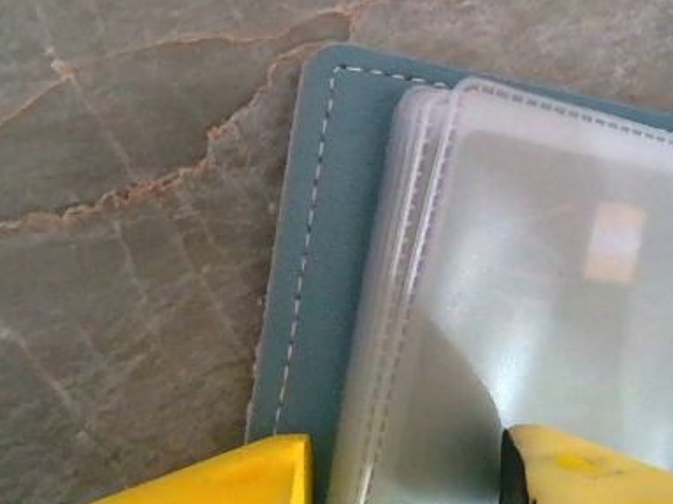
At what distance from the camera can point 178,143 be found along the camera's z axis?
0.301ft

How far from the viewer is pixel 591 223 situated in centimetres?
9.1

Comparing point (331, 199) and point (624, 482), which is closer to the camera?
point (624, 482)

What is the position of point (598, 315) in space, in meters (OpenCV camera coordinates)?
(0.036, 0.009, 0.094)

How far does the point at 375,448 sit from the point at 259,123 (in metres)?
0.045

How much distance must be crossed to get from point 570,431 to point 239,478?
0.152 ft

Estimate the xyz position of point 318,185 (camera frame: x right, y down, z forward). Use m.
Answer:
(-0.002, -0.009, 0.093)

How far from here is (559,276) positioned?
0.091 metres

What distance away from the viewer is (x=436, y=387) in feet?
0.299

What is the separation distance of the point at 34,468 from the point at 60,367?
13 millimetres

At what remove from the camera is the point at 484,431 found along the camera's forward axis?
93 millimetres

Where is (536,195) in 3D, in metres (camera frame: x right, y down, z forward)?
(0.026, -0.007, 0.088)

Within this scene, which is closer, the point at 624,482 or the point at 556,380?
the point at 624,482

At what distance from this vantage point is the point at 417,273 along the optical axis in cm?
8.8

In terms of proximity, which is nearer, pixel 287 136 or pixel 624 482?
pixel 624 482

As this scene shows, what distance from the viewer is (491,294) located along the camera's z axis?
90mm

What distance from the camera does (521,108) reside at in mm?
86

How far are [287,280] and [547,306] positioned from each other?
0.035m

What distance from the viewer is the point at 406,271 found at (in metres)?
0.088
